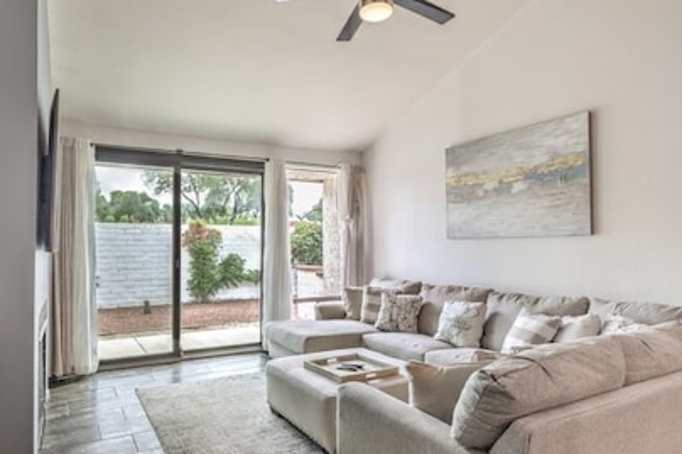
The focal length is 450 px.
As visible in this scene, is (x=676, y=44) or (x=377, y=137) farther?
(x=377, y=137)

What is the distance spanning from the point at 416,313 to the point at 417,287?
16.6 inches

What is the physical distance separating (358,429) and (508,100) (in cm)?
328

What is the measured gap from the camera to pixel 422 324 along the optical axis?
4339 millimetres

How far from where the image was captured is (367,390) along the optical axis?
6.49 feet

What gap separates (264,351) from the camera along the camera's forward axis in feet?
16.8

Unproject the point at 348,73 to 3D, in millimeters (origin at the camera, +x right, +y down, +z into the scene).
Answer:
(36, -1438, 4331)

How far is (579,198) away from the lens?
364 centimetres

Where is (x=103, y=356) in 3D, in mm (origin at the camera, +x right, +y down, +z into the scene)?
(-2489, 1360, 4358)

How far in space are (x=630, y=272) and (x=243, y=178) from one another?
12.3 ft

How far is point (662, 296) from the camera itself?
324cm

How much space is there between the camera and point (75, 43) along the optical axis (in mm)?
3278

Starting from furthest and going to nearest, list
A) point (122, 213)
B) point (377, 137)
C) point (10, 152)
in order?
point (377, 137) → point (122, 213) → point (10, 152)

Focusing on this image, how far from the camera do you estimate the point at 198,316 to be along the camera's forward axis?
4966mm

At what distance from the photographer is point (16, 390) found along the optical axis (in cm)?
202

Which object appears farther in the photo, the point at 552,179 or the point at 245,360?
the point at 245,360

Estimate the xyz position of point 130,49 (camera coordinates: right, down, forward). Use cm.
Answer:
(-169, -141, 346)

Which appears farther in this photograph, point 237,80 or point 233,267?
point 233,267

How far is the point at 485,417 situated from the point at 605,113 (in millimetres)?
2936

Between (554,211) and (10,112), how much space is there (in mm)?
3739

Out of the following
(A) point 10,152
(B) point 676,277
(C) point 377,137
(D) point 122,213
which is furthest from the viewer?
(C) point 377,137

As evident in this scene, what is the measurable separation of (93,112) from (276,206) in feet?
6.93

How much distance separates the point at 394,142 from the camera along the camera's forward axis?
5447mm
